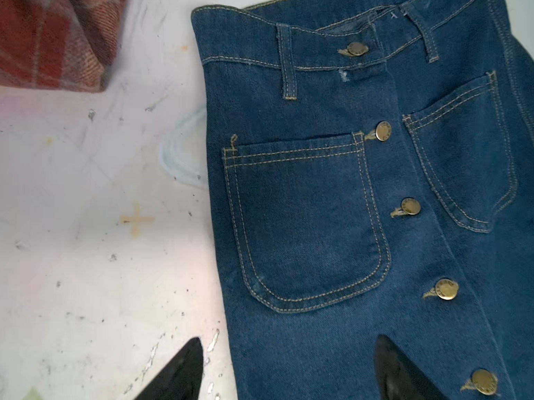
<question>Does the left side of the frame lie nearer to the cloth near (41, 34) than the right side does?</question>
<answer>yes</answer>
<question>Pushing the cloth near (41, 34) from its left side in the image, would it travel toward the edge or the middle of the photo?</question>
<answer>the middle</answer>
